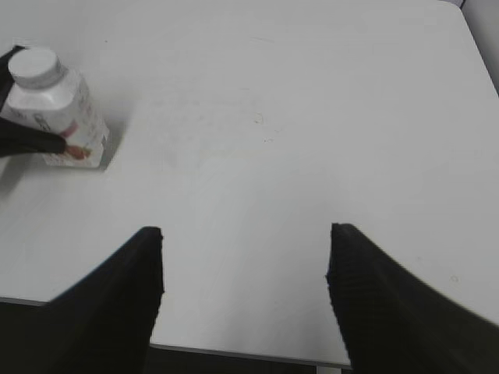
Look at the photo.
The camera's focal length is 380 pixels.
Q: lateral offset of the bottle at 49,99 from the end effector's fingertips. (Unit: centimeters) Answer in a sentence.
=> The off-center distance of the bottle at 49,99 from the gripper centerline is 16.5 centimeters left.
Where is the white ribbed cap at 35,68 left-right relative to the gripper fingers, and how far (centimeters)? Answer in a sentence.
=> Taken left-right from the claw, the white ribbed cap at 35,68 is located 17.2 centimeters left.
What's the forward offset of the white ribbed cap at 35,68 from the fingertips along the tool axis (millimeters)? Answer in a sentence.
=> The fingertips would draw even with the white ribbed cap at 35,68 after a forward move of 234 millimeters.
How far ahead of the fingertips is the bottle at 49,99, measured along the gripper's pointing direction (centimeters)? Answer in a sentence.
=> Along the tool axis, the bottle at 49,99 sits beyond the tool tip by 23.1 centimeters.
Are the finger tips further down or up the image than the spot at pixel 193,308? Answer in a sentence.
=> The finger tips are further up in the image.
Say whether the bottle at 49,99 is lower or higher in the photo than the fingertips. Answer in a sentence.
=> The bottle at 49,99 is higher in the photo.
